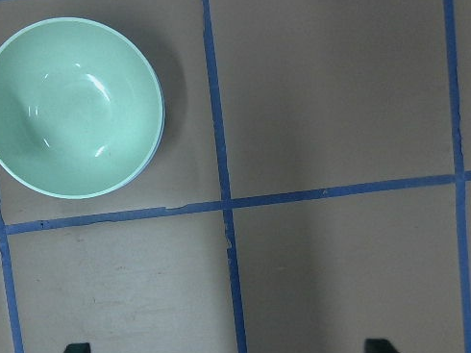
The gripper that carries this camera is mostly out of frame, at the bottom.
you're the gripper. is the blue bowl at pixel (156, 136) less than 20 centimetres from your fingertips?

no

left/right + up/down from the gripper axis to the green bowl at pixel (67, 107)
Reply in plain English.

It's 13.7 centimetres to the left and 10.8 centimetres up.

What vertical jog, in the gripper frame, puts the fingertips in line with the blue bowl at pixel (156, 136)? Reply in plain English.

The up/down offset of the blue bowl at pixel (156, 136) from the tool axis, in the tool frame, is 7.9 centimetres up.

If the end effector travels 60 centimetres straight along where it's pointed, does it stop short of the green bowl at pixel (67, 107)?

no

